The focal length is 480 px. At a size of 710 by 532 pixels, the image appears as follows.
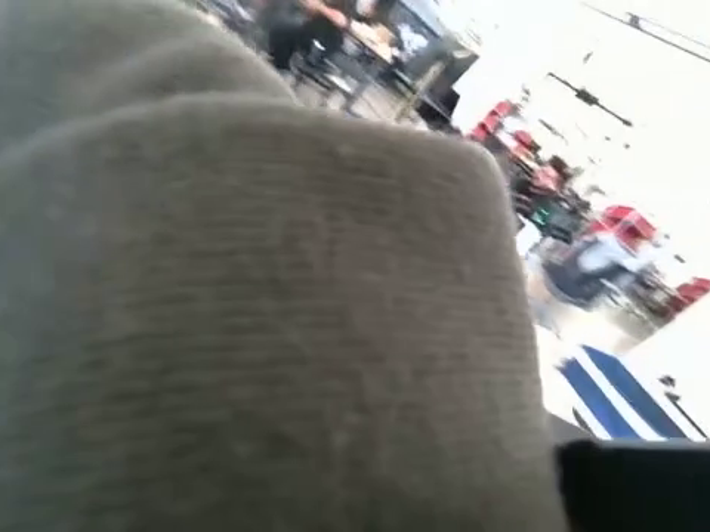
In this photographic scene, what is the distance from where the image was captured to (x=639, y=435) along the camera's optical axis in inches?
46.70

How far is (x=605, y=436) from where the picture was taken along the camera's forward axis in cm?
122.2

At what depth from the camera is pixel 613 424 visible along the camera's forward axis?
1.218 metres

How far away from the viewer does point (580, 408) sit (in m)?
1.275

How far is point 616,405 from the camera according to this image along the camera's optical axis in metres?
1.227

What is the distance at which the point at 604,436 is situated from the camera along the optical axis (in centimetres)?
122.2

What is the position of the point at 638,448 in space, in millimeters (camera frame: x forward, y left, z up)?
(36, -21, -14)

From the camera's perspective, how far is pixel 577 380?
1309 mm

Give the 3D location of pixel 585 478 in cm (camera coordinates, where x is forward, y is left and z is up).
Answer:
(4.0, -1.9, -1.7)

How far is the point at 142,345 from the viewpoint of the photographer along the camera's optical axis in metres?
0.050

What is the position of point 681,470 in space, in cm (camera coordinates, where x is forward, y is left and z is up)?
(3.6, -2.4, -1.5)

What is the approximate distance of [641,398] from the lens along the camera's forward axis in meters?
1.333
